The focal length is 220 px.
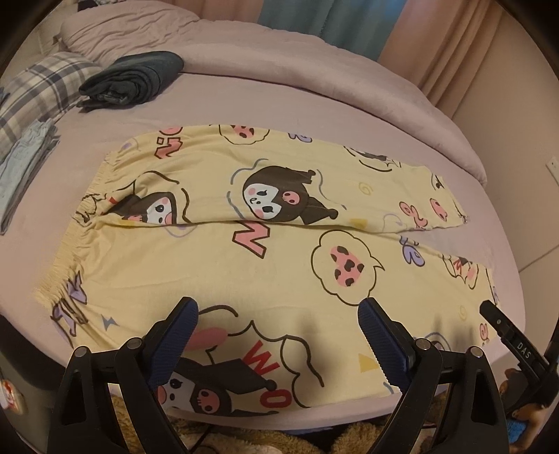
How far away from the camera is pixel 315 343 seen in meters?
0.187

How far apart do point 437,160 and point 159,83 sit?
0.799m

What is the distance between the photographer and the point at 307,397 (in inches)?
6.11

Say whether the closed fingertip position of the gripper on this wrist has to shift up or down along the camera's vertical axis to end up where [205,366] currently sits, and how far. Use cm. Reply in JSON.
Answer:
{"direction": "down", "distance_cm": 7.3}

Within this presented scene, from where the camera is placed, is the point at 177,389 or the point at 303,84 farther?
the point at 303,84

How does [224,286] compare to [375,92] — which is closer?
[224,286]

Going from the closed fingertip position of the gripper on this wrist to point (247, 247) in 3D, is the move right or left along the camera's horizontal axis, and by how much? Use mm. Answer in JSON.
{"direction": "left", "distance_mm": 32}

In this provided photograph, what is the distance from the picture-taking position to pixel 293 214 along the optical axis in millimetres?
241

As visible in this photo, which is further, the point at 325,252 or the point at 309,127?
the point at 309,127

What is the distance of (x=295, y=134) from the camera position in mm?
351

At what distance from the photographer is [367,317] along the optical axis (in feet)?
0.315

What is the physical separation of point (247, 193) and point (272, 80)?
16.85 inches

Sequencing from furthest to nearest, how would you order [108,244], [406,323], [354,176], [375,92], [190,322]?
[375,92], [354,176], [406,323], [108,244], [190,322]

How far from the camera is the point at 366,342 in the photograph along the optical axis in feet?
0.651

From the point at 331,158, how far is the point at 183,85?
41.0 centimetres

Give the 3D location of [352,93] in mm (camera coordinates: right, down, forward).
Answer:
(204, -403, 465)

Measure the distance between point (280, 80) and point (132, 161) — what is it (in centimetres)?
44.5

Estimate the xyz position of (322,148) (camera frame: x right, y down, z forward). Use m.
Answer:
(0.077, -0.160, 0.350)

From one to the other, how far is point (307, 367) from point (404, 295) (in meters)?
0.161

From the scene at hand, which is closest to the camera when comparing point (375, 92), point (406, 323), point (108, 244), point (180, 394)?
point (180, 394)

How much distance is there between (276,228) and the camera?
0.804 ft

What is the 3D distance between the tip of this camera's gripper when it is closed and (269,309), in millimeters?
73

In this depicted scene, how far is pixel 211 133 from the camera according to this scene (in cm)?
29.4

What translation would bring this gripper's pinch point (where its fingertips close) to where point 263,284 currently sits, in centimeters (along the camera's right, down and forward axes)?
(-1.5, 1.0, 7.7)

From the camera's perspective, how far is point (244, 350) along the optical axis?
16.9 centimetres

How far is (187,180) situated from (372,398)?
0.330 m

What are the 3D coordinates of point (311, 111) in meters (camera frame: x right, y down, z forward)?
(0.075, -0.288, 0.419)
